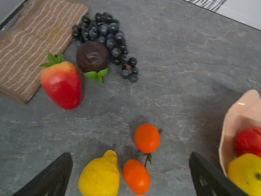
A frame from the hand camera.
1. how far to strafe and how far to raise or lower to aim at the strawberry at (61, 84)
Answer in a sentence.
Shift it 0.106 meters left and 0.006 meters up.
2. Tell me the distance from the viewpoint to the strawberry at (61, 84). Tell me briefly.
0.192 meters.
3. In this picture, how far from the camera is the small lemon at (99, 174)? Tell me briefly.
Estimated at 0.153 meters.
